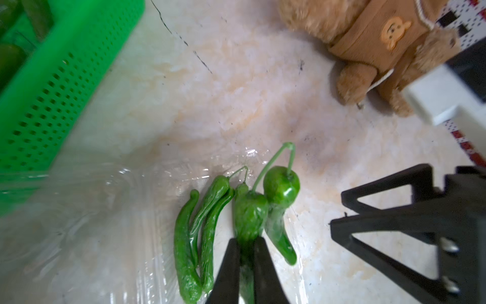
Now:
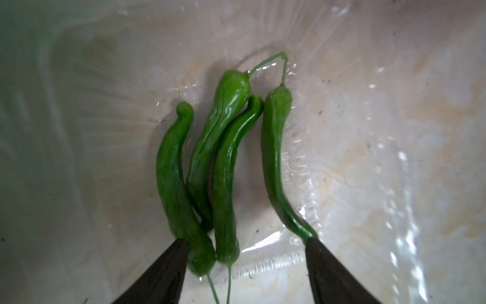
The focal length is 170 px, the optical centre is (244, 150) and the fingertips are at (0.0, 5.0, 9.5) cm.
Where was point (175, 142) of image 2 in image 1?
[187, 212]
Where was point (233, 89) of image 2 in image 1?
[220, 186]
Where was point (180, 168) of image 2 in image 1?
[188, 226]
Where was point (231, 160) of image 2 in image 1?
[215, 222]
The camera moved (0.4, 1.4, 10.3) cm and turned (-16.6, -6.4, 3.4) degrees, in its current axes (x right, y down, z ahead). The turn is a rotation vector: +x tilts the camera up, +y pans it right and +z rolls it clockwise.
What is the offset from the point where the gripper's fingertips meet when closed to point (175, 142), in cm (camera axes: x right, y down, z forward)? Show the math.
Match in image 1: (187, 212)
Lens distortion: small
Without the rotation = (187, 212) rotated by (16.6, 6.4, -3.4) degrees = (212, 162)
Shift in x = 212 - 175 = 37 px
Pixels from centre = 212 - 244 = -32 px
Depth = (focal length * move right - pixels from centre * move ahead) / shift = (170 * 0.4 - (-32) * 10.3) / 37 = (68 - (-329.6)) / 37 = 397.6 / 37 = 10.7 cm
Right of the camera = (x - centre x) * depth / focal length = (175 - 244) * 10.7 / 170 = -4.3 cm
Down from the camera = (y - centre y) * depth / focal length = (142 - 150) * 10.7 / 170 = -0.5 cm
From the fingertips = (right, down, depth) - fingertips = (-4.3, -0.5, 10.7) - (0.0, 5.0, 9.5) = (-4.3, -5.5, 1.2) cm
If I closed now, would that point be between the fingertips? no
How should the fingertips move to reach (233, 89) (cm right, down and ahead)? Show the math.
Match in image 1: (220, 186)
Lens distortion: small, but non-square pixels can throw off triangulation
Depth by eye ~ 10.0 cm
Right of the camera ~ -0.6 cm
Down from the camera ~ -3.3 cm
From the fingertips = (right, down, depth) - fingertips = (-0.6, -3.3, 10.0) - (0.0, 5.0, 9.5) = (-0.6, -8.3, 0.5) cm
If I closed now, would that point be between the fingertips? no
